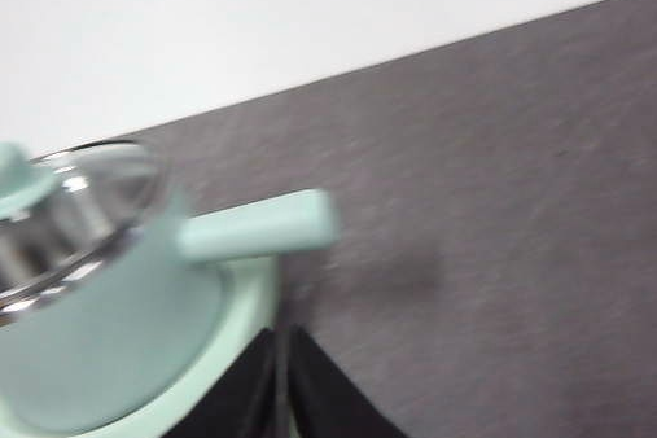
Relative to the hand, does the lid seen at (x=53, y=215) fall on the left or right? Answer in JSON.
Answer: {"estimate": "left"}
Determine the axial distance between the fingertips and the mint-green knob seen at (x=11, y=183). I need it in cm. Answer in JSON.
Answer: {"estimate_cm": 18.6}
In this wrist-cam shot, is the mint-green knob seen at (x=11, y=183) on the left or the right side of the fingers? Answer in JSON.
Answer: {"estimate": "left"}
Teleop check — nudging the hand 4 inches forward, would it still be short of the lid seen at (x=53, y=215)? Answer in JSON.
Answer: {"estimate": true}
